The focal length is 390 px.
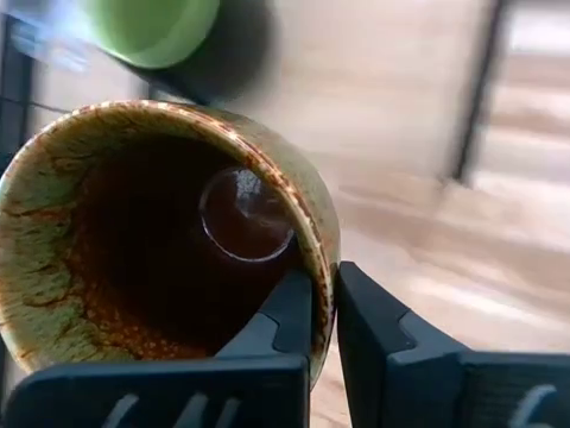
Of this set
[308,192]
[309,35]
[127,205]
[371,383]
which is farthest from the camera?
[309,35]

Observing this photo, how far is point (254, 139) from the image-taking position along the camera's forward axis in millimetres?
99

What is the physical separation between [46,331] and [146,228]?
55 millimetres

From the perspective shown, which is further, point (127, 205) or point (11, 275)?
point (127, 205)

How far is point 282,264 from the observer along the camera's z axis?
173 millimetres

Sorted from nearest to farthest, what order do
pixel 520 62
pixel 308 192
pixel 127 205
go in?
pixel 308 192
pixel 127 205
pixel 520 62

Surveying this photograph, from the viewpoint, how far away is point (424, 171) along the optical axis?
417 mm

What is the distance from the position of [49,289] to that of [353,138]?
364mm

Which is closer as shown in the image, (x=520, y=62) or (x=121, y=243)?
(x=121, y=243)

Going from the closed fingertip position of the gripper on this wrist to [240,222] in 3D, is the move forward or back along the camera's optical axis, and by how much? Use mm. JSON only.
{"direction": "forward", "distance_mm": 70}

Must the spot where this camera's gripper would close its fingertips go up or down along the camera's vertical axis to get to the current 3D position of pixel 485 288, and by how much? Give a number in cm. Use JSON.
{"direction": "down", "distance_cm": 6.1}

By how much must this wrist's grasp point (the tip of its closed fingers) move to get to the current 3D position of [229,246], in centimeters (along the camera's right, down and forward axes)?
(-3.7, -0.3, 7.3)

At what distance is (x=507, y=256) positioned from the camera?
0.398m

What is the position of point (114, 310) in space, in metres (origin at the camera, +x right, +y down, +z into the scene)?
(-0.065, 0.037, 0.146)

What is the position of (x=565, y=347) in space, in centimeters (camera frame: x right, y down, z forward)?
(28.8, 13.7, 38.7)

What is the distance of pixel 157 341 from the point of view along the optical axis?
147 mm

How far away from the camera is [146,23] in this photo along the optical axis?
9.51 inches

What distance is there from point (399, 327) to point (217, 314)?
0.107 metres

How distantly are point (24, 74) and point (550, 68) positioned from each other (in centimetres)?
72.8

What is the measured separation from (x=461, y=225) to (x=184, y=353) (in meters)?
0.351

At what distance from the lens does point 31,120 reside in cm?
62.4

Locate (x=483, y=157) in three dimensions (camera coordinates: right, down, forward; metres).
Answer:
(0.208, -0.059, 0.399)

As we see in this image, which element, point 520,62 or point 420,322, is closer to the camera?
point 420,322

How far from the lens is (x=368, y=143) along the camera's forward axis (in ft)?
1.420

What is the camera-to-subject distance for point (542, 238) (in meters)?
0.388

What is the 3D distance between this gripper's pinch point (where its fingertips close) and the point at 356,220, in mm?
341

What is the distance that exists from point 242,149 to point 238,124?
14 mm
